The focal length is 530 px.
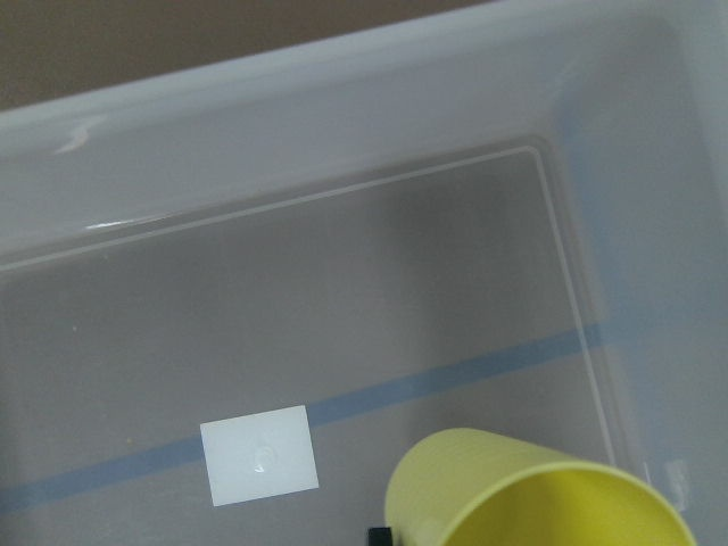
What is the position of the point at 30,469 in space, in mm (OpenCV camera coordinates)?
(-140, 81, 221)

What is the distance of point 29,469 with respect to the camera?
8.70 inches

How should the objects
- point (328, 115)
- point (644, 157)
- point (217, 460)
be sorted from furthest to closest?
point (217, 460)
point (644, 157)
point (328, 115)

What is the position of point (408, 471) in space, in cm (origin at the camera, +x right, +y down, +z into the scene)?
(1.8, 7.7, 20.9)

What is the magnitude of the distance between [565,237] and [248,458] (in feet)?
0.540

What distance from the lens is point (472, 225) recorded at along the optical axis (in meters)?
0.227

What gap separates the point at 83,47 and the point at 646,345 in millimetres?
274

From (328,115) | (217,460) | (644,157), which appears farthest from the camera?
(217,460)

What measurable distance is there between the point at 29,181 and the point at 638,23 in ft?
0.600

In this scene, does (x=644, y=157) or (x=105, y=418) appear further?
(x=105, y=418)

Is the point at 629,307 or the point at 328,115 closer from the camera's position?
the point at 328,115

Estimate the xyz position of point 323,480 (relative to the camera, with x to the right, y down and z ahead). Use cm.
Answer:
(-1.7, 8.6, 22.2)

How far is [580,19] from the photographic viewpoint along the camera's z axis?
0.450 ft

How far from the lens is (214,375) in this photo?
0.223 m

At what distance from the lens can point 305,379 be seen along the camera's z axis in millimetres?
224

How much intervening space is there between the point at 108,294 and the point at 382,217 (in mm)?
121

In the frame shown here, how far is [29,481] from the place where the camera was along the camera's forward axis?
221 mm

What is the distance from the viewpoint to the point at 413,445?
22.3 cm

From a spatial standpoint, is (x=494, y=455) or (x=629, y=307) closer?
(x=494, y=455)

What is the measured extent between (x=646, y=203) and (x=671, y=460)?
0.111 m

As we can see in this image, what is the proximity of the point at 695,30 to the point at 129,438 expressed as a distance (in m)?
0.242

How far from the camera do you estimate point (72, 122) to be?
0.130 m

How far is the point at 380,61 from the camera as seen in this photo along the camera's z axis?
13.6cm
